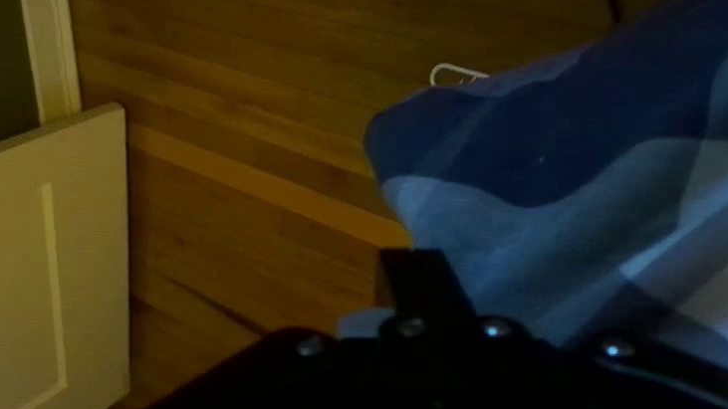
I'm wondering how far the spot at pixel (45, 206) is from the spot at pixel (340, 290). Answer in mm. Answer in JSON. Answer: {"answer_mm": 641}
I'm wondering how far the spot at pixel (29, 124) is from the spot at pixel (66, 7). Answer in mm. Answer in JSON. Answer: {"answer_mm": 271}
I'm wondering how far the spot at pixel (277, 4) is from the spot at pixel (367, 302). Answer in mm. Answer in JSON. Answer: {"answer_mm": 570}
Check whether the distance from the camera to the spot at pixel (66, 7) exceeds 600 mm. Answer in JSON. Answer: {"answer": true}
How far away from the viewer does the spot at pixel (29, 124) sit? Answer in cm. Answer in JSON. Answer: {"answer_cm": 155.9}
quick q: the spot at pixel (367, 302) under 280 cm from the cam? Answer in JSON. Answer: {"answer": true}
